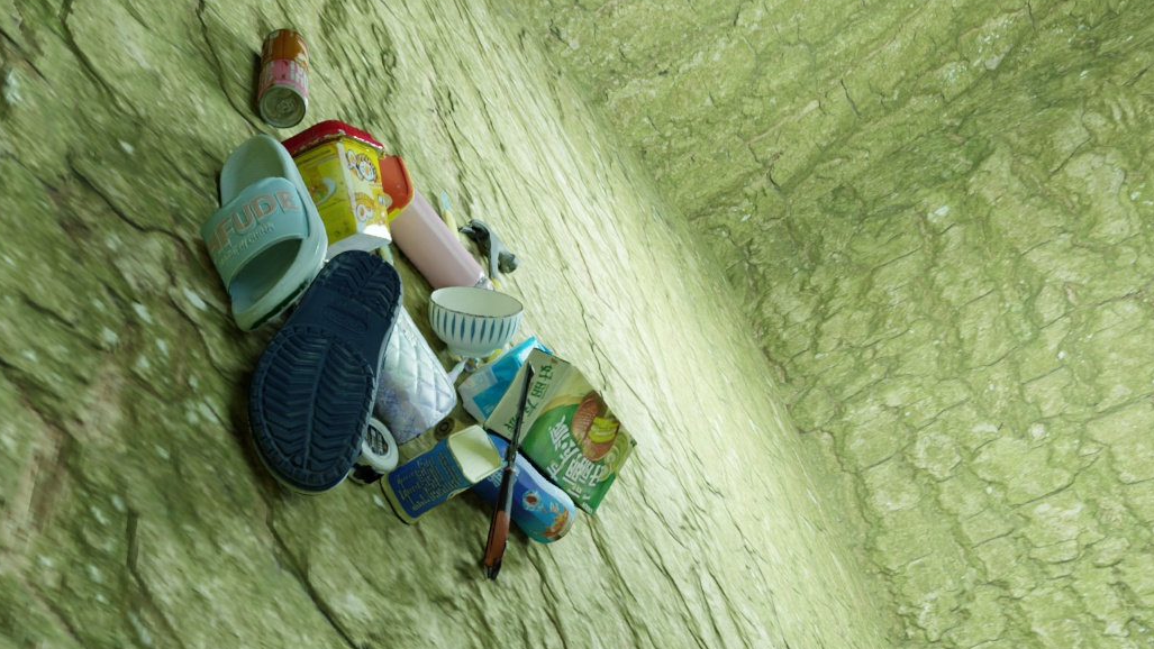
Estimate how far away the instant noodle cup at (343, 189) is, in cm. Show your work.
Edges: (322, 121), (372, 250)
True size across the line of sight: about 14.9 cm
Size in the image = sqrt((372 - 322)^2 + (250 - 121)^2) = 138 px
Focal length: about 1030 px
Depth = focal length * true size / size in the image = 1030 * 14.9 / 138 = 111.2 cm
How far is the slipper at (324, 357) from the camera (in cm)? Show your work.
Edges: (354, 250), (286, 487)
True size across the line of sight: about 21.8 cm
Size in the image = sqrt((354 - 286)^2 + (487 - 250)^2) = 247 px
Depth = focal length * true size / size in the image = 1030 * 21.8 / 247 = 90.9 cm
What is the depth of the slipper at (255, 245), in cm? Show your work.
Edges: (233, 150), (292, 303)
True size across the line of sight: about 15.1 cm
Size in the image = sqrt((292 - 233)^2 + (303 - 150)^2) = 164 px
Depth = focal length * true size / size in the image = 1030 * 15.1 / 164 = 94.8 cm
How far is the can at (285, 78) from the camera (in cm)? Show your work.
Edges: (283, 28), (282, 128)
True size across the line of sight: about 11.9 cm
Size in the image = sqrt((283 - 282)^2 + (128 - 28)^2) = 100 px
Depth = focal length * true size / size in the image = 1030 * 11.9 / 100 = 122.6 cm
